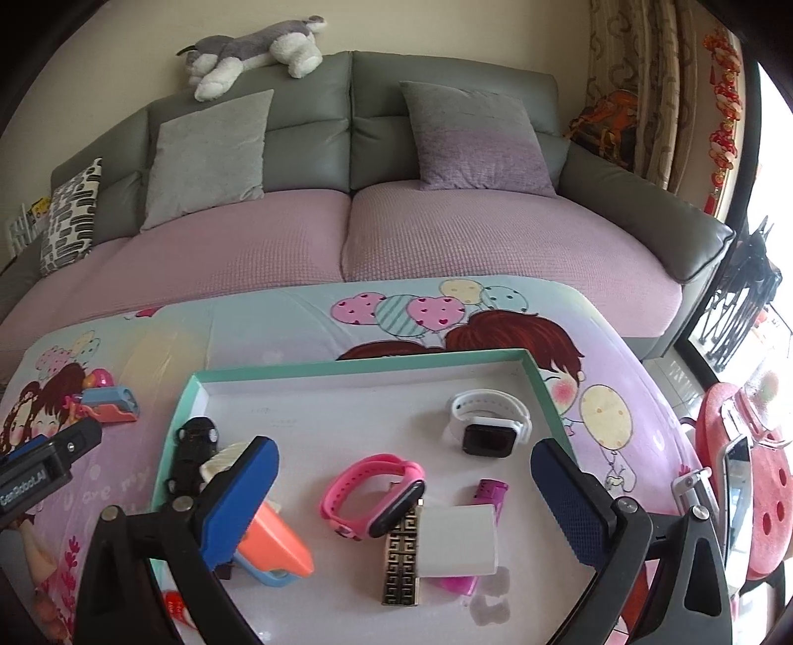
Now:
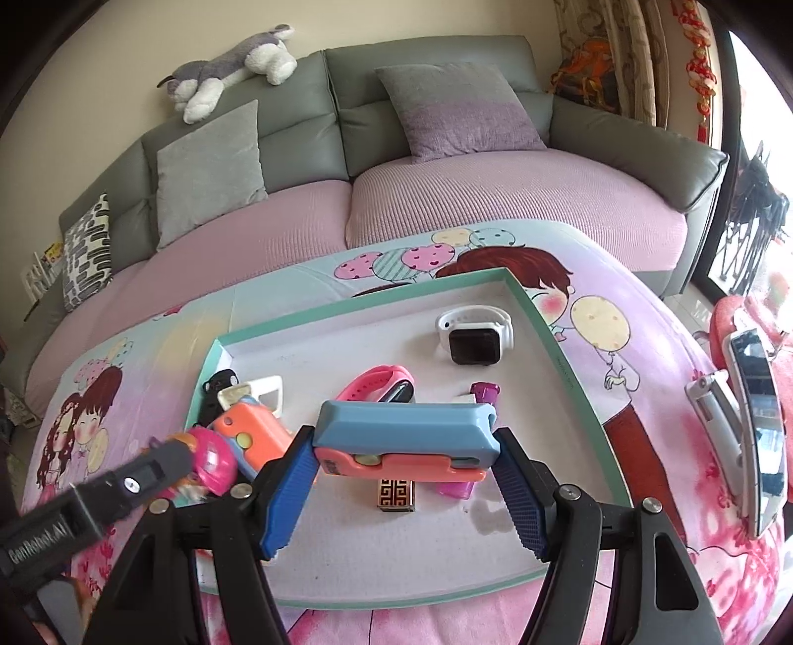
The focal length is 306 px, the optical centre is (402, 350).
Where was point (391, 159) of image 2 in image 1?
[396, 179]
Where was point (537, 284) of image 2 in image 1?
[548, 365]
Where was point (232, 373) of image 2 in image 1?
[211, 425]
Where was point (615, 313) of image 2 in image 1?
[620, 407]
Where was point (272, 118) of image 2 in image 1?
[284, 113]
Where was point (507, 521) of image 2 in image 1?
[503, 614]
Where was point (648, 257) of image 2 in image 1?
[639, 322]
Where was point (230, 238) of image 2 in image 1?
[217, 237]
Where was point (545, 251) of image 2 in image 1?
[559, 325]
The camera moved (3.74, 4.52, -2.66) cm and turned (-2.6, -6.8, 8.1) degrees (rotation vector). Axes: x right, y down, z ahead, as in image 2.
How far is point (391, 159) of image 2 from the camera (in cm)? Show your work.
Same point in image 1: (396, 179)
Lens distortion: too large to triangulate
Depth ~ 79.7 cm
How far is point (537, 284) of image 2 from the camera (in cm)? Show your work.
Same point in image 1: (548, 365)
Lens distortion: too large to triangulate
Depth ~ 27.5 cm
